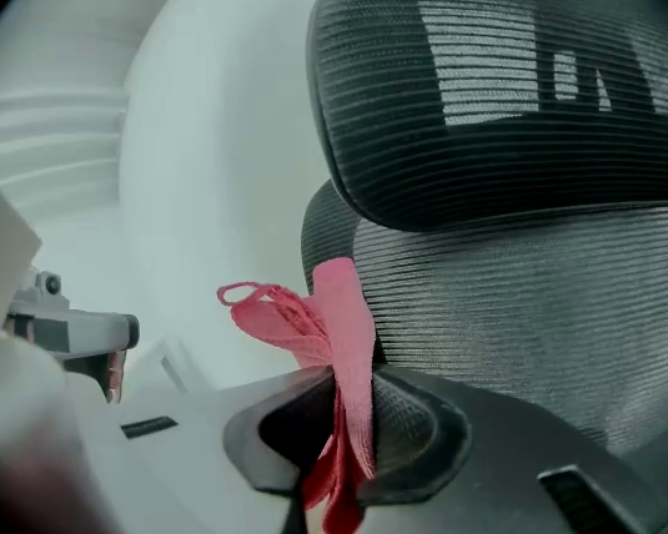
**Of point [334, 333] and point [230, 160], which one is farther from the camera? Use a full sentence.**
Between point [230, 160] and point [334, 333], the greater distance from the camera belongs to point [230, 160].

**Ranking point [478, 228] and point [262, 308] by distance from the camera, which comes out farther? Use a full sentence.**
When point [478, 228] and point [262, 308] are compared by camera distance, the farther is point [262, 308].

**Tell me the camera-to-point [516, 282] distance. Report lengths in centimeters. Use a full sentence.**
Along the camera's viewing axis, point [516, 282] is 8.1 centimetres out.

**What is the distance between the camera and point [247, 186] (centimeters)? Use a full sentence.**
In camera coordinates, point [247, 186] has a depth of 27.2 centimetres.

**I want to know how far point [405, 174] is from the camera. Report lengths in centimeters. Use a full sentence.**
From the viewpoint of this photo, point [405, 174] is 6.5 centimetres away.

